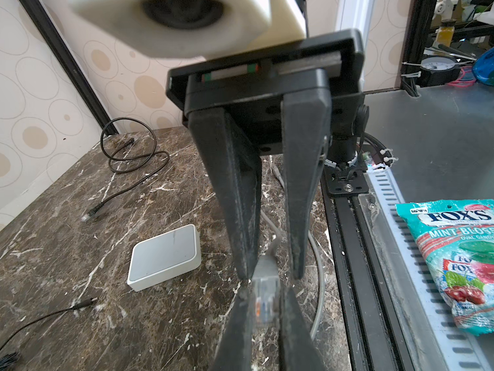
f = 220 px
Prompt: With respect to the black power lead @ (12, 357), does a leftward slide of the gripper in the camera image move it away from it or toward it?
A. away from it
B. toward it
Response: B. toward it

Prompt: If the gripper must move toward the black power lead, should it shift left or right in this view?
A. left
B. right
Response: A. left

